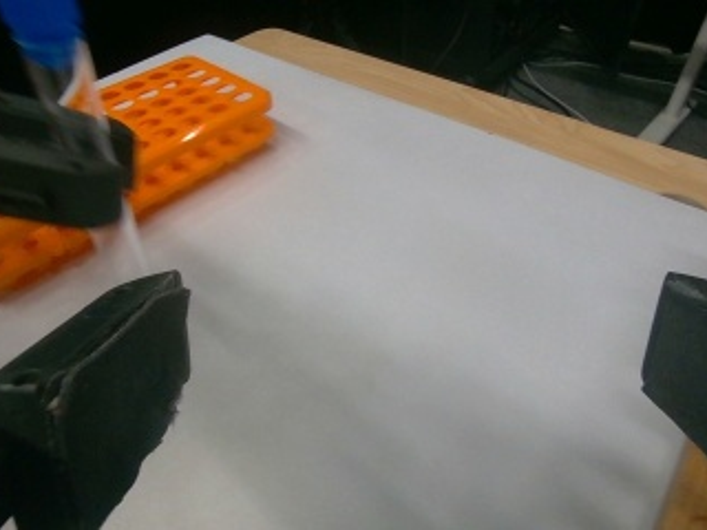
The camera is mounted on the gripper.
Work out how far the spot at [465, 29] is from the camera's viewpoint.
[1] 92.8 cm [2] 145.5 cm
[2] 145.5 cm
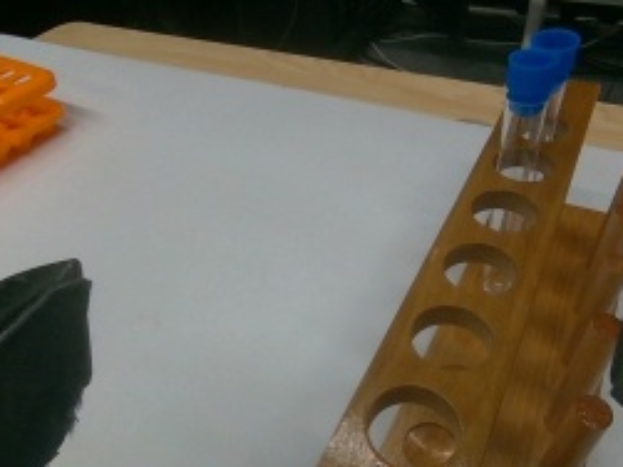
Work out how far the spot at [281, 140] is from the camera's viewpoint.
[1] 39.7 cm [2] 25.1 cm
[1] 39.7 cm
